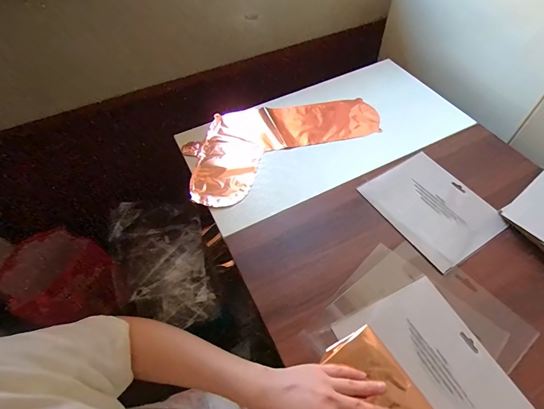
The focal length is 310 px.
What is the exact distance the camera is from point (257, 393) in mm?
353

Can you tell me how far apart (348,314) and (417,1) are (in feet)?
2.916

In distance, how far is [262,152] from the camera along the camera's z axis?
64.8cm

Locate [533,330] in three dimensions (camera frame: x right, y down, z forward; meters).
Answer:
(0.350, 0.169, 0.421)

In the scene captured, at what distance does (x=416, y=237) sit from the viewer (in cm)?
51.3

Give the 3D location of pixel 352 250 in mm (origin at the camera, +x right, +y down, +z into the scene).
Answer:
(128, 74, 502)

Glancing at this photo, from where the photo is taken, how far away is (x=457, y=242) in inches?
19.83

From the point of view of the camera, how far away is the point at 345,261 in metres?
0.493

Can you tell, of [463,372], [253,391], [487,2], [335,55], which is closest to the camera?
[253,391]

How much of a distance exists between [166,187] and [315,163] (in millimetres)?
490

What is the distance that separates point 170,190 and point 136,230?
201 mm

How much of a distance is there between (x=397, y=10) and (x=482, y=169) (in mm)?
572

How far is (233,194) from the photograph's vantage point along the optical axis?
0.590 meters

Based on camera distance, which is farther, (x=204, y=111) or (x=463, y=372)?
(x=204, y=111)

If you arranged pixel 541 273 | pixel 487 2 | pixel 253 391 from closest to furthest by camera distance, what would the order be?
pixel 253 391
pixel 541 273
pixel 487 2

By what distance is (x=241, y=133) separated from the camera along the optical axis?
68.0 cm

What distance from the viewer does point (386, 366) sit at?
39.4 centimetres

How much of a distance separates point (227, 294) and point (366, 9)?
110.5cm

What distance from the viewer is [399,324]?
0.432 meters

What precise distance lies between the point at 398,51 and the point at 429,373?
906 millimetres

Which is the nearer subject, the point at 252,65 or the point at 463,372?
the point at 463,372

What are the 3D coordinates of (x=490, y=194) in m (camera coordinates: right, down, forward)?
(0.388, -0.018, 0.557)
